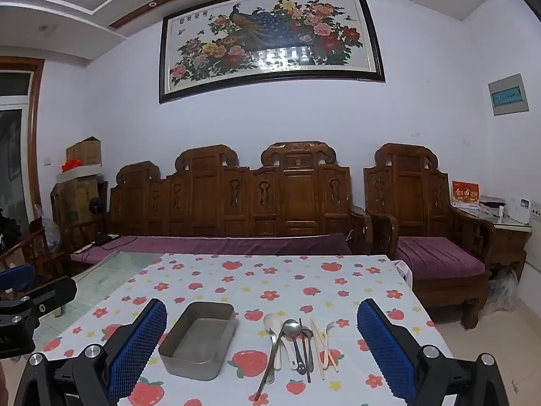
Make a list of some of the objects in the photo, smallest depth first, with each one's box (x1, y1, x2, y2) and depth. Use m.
gray metal tray: [158, 302, 238, 380]; 0.480 m
metal spoon: [254, 319, 301, 401]; 0.514 m
white spoon: [263, 314, 282, 370]; 0.516 m
white spoon: [270, 314, 298, 370]; 0.524 m
wooden armchair: [364, 144, 493, 329]; 1.093 m
wooden sofa: [97, 141, 373, 254]; 1.570 m
cardboard box: [52, 176, 99, 228]; 1.591 m
cardboard box: [66, 136, 101, 165]; 1.741 m

